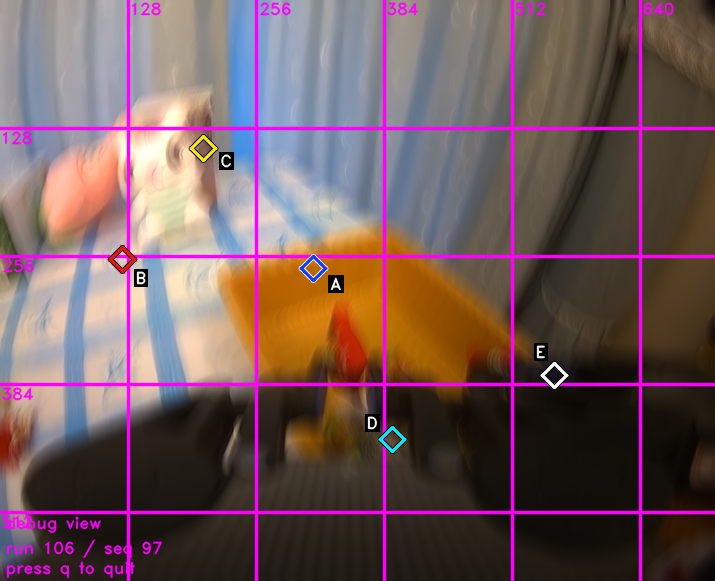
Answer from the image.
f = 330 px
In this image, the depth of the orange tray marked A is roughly 36.1 centimeters.
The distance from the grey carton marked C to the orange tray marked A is 29.8 centimeters.
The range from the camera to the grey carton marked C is 46.8 centimeters.
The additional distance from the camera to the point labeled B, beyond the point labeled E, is 23.5 centimeters.
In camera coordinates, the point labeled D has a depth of 24.1 centimeters.
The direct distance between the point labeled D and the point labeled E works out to 13.4 centimeters.
